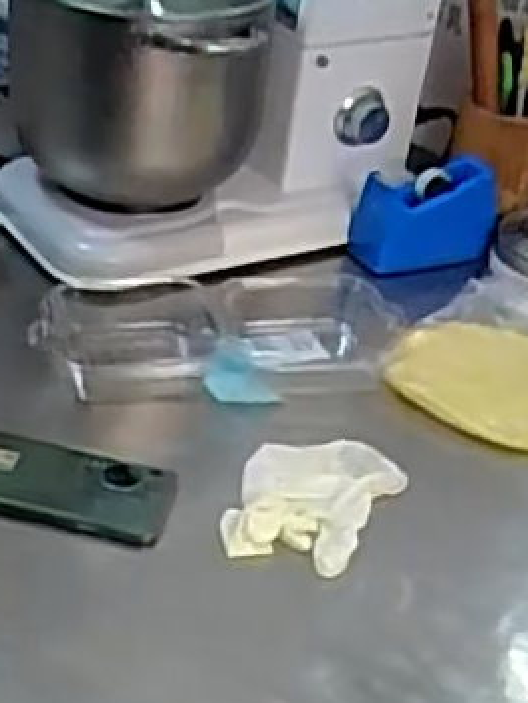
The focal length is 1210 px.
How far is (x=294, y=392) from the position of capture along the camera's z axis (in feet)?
3.167

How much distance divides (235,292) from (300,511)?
0.958 ft

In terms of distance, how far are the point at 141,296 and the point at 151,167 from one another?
0.382 ft

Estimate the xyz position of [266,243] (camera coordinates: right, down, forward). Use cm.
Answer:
(0.2, -10.1, 114.8)

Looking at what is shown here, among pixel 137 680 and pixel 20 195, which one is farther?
pixel 20 195

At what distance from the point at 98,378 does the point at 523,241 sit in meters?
0.479

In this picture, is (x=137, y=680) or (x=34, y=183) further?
(x=34, y=183)

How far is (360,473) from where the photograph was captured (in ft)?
2.889

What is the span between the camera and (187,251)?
1103 millimetres

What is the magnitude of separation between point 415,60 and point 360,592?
58.0cm

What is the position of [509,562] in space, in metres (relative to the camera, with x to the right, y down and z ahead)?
(0.167, 0.144, 0.824)

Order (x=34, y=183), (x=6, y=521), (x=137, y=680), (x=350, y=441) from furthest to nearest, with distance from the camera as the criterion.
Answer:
(x=34, y=183) > (x=350, y=441) > (x=6, y=521) > (x=137, y=680)

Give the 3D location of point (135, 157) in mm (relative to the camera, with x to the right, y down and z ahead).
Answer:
(-110, -166, 1046)

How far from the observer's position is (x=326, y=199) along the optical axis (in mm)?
1165

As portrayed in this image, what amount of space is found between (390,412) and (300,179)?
293 mm

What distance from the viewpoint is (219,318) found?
1.050m

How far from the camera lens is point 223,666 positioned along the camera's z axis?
712 mm

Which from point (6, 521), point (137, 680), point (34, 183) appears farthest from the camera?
point (34, 183)

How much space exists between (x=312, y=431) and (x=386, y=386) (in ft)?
0.246

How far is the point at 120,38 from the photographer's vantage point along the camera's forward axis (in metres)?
0.944

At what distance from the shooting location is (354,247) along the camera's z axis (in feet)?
3.885

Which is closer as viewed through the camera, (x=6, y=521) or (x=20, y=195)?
(x=6, y=521)

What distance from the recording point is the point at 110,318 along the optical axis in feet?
3.343
